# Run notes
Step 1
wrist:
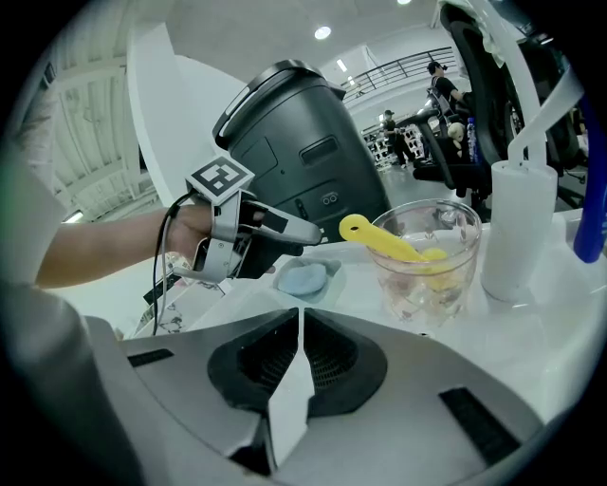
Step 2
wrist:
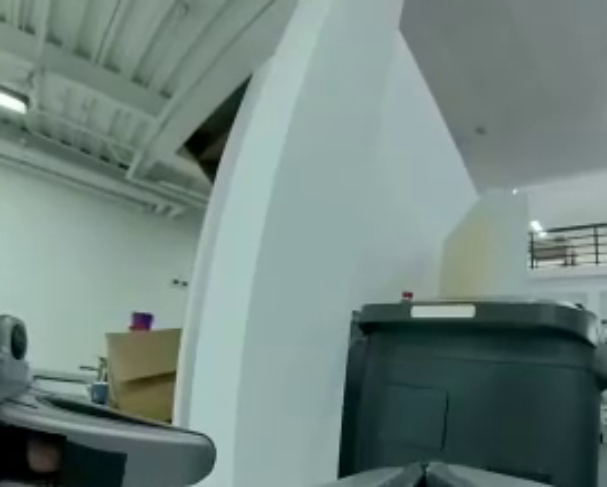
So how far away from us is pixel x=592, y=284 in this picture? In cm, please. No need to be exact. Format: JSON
{"estimate_cm": 412}
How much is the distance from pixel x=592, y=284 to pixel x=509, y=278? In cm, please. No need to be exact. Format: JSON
{"estimate_cm": 441}
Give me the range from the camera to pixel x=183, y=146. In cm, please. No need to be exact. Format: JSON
{"estimate_cm": 307}
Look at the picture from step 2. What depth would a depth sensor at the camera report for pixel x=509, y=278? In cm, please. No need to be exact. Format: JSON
{"estimate_cm": 153}
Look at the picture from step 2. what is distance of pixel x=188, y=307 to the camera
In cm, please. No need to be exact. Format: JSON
{"estimate_cm": 152}
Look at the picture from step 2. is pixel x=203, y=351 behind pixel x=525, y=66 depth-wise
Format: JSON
{"estimate": false}
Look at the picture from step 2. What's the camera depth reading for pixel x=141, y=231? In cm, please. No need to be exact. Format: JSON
{"estimate_cm": 424}
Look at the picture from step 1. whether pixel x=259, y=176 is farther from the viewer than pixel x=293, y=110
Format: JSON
{"estimate": true}
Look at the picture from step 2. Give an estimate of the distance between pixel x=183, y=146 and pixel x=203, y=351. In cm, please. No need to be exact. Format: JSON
{"estimate_cm": 273}
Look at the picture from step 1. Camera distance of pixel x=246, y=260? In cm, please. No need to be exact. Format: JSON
{"estimate_cm": 19}
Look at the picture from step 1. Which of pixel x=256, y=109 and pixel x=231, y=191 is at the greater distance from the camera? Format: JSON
{"estimate": "pixel x=256, y=109"}
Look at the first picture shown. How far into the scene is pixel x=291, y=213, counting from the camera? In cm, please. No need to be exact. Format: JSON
{"estimate_cm": 56}
